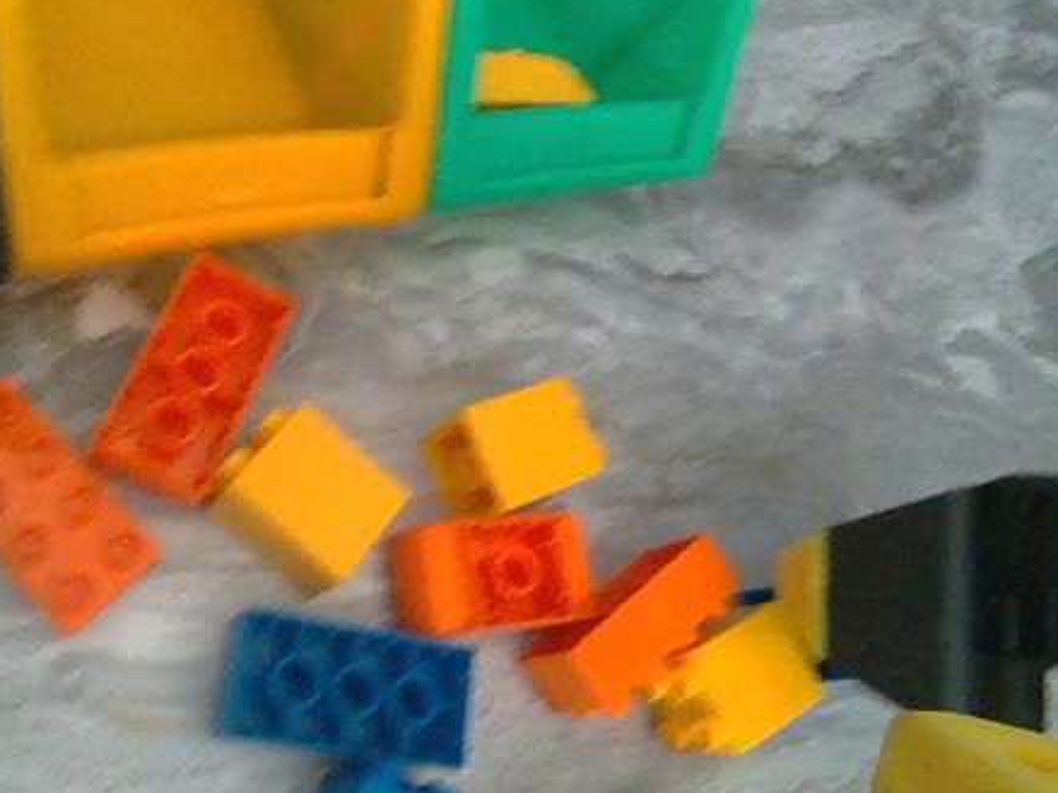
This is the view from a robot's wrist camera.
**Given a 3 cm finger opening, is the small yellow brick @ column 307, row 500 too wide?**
Yep.

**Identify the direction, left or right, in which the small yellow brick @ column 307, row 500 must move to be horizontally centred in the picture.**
right

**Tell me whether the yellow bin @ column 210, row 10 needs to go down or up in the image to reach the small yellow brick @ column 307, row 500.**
down

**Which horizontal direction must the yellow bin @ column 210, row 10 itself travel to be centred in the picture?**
right

